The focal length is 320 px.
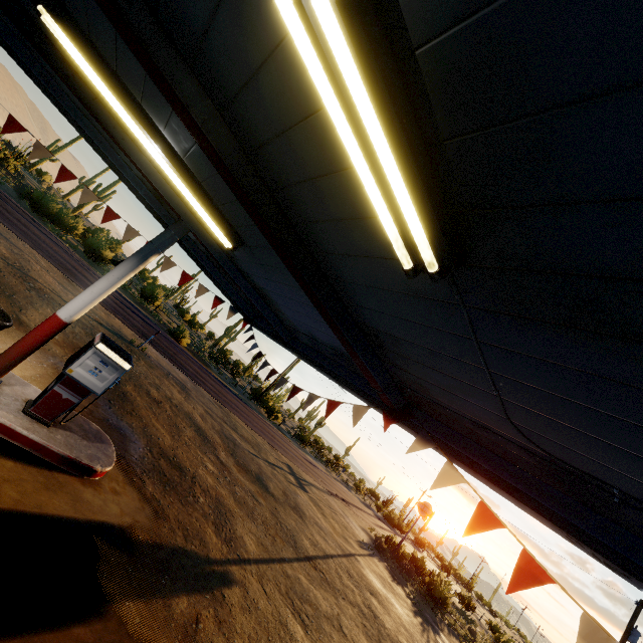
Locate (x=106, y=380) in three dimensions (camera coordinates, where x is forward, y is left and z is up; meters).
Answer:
(5.49, 3.66, -1.00)

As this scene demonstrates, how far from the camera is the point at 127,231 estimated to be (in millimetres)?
7285

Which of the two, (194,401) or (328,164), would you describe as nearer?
(328,164)

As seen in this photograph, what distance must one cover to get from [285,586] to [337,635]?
1761 mm

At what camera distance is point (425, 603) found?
778 inches

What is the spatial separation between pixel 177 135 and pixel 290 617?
29.7 feet

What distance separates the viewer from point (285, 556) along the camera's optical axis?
30.5 feet

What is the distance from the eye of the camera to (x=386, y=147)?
1.31m

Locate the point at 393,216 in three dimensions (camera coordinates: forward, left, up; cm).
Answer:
(170, -38, 56)

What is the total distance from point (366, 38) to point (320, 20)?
165mm

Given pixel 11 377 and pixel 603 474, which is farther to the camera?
pixel 11 377

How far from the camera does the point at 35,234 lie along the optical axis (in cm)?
1527

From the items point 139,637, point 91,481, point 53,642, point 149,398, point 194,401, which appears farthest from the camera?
point 194,401

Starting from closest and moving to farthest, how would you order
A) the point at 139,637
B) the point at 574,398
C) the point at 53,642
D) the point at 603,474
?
1. the point at 574,398
2. the point at 603,474
3. the point at 53,642
4. the point at 139,637

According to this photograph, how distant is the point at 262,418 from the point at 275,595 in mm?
23006

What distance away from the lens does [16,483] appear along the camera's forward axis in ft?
13.8

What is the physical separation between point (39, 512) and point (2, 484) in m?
0.57

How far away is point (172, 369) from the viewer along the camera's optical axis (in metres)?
15.7

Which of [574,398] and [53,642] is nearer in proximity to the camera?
[574,398]

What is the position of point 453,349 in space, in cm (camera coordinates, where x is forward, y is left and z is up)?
(250, -103, -21)

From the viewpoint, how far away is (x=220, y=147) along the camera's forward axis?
2543 mm

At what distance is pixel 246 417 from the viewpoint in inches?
853

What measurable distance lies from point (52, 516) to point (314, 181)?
536 centimetres
